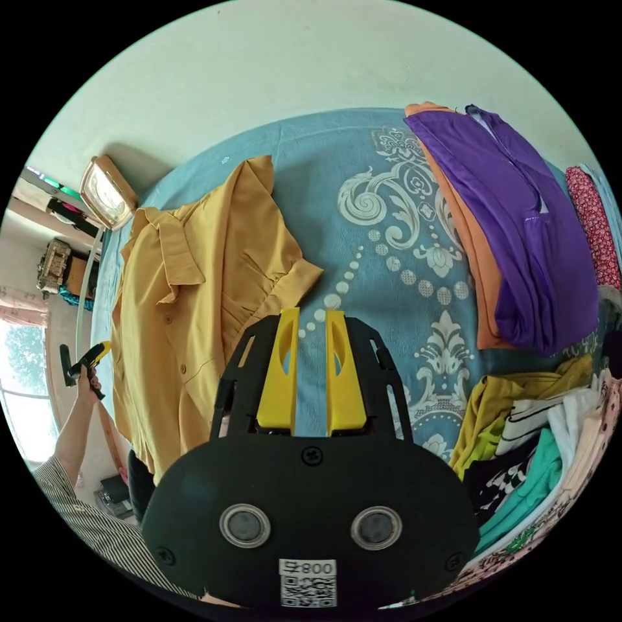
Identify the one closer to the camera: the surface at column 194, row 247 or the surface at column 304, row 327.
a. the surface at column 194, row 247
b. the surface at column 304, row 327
b. the surface at column 304, row 327
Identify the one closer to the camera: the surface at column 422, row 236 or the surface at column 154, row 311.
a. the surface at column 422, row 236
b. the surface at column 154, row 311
a. the surface at column 422, row 236
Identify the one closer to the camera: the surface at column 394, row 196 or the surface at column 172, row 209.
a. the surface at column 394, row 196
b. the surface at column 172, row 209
a. the surface at column 394, row 196
